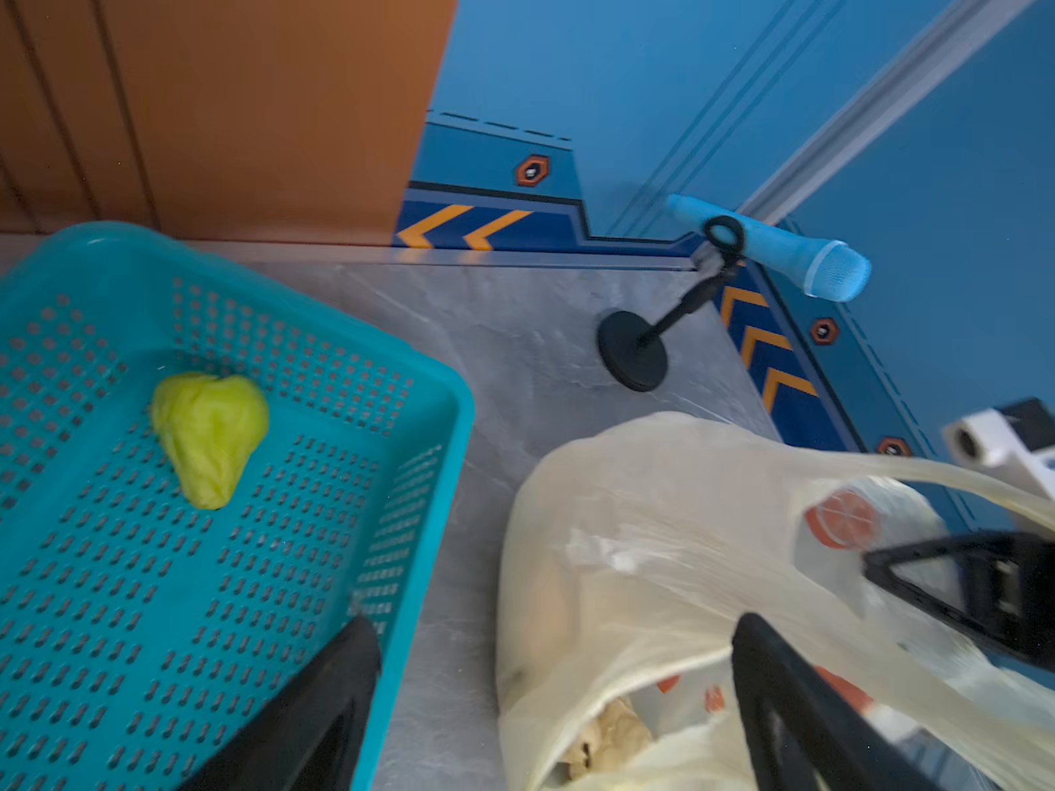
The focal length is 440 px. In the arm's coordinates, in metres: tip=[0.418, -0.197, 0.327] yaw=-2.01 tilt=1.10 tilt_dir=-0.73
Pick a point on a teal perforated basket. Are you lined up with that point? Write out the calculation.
Teal perforated basket: pixel (134, 614)
Where the gripper would land if it went straight down: (352, 671)
Gap right in the image: about -0.137 m
Gap up in the image: about 0.027 m
Image right, in the arm's axes = (cos(yaw), sin(yaw)) = (cos(-2.01), sin(-2.01)) = (-0.425, -0.905)
Image up, in the arm's axes = (-sin(yaw), cos(yaw)) = (0.905, -0.425)
Move = gap right * image right + gap up * image up = -0.137 * (-0.425, -0.905) + 0.027 * (0.905, -0.425) = (0.083, 0.113) m
New position = tip + move = (0.418, -0.197) + (0.083, 0.113) = (0.501, -0.084) m
Distance to move = sqrt(0.083^2 + 0.113^2) = 0.140 m
Lined up (within 0.02 m)? 0.140 >= 0.02, so no
